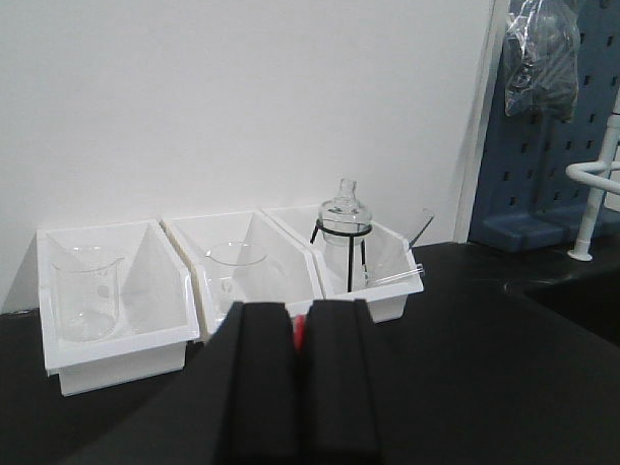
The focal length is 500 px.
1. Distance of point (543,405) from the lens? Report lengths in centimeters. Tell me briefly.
Looks like 58.4 centimetres.
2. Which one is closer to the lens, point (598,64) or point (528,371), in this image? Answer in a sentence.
Point (528,371) is nearer the lens.
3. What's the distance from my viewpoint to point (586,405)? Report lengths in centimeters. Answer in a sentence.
I'd say 59.1 centimetres.
